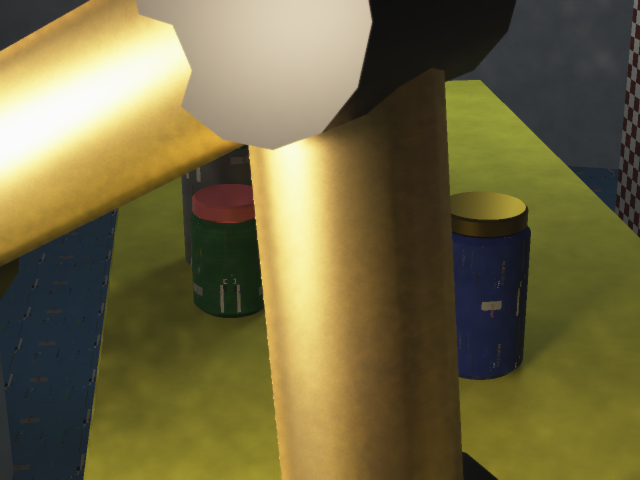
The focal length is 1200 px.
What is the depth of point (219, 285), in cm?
103.6
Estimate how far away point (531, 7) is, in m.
3.46
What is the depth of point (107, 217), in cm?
320.5
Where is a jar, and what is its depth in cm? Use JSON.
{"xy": [489, 282], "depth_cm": 90.7}
